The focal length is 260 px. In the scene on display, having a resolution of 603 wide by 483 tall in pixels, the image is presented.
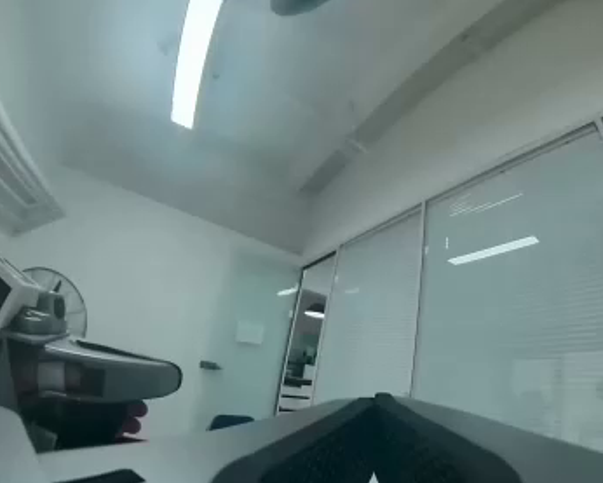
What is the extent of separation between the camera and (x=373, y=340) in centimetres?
154.0

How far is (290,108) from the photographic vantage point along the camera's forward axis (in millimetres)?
2516

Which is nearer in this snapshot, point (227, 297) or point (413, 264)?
point (413, 264)

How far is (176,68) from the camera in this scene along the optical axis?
166.6 centimetres

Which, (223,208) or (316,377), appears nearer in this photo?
(316,377)

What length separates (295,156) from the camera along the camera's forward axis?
305.4 centimetres

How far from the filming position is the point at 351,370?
1625mm

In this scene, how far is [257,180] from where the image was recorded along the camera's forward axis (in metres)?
3.420

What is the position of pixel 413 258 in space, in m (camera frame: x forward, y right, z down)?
(1.504, 0.680, 0.102)

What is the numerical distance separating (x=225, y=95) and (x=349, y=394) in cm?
283.0

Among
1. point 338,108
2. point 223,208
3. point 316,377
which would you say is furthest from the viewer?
point 223,208

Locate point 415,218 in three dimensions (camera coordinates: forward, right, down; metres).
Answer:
(1.640, 0.749, -0.162)

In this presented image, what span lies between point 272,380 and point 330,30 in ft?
10.744

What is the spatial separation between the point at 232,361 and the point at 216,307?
22.59 inches

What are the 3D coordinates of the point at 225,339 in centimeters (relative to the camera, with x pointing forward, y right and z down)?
(266.6, -80.7, 98.0)

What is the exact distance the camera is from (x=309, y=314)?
299.6 cm

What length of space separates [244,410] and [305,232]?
7.153 ft

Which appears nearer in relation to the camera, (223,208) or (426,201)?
(426,201)

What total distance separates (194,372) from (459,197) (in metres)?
2.749

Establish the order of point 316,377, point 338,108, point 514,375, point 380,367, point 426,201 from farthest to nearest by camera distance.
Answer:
point 338,108 > point 316,377 > point 426,201 > point 380,367 > point 514,375

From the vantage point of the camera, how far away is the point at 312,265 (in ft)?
9.910

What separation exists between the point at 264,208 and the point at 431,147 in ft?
7.021

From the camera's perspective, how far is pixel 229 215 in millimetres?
3149
